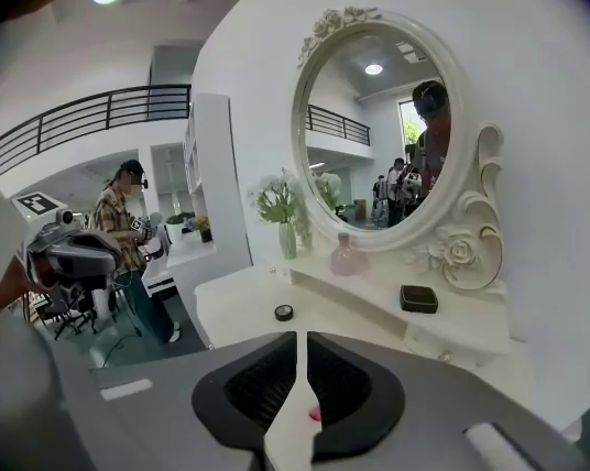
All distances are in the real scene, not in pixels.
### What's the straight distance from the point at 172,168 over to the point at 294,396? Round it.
168 inches

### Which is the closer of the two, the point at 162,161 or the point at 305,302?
the point at 305,302

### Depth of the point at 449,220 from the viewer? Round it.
10 inches

